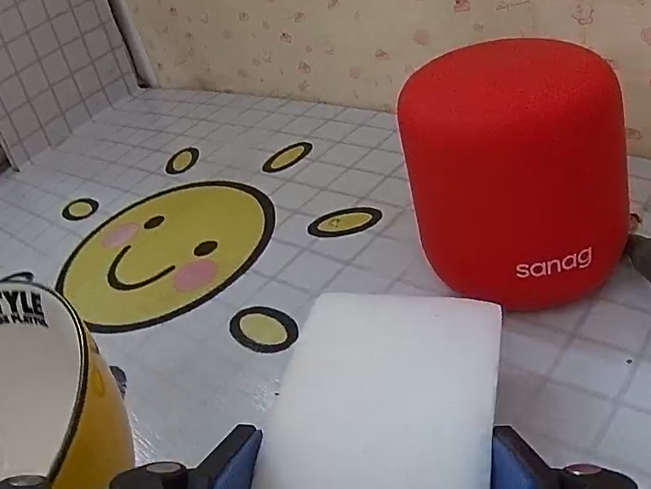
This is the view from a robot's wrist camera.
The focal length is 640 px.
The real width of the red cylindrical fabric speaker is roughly 7.2 cm.
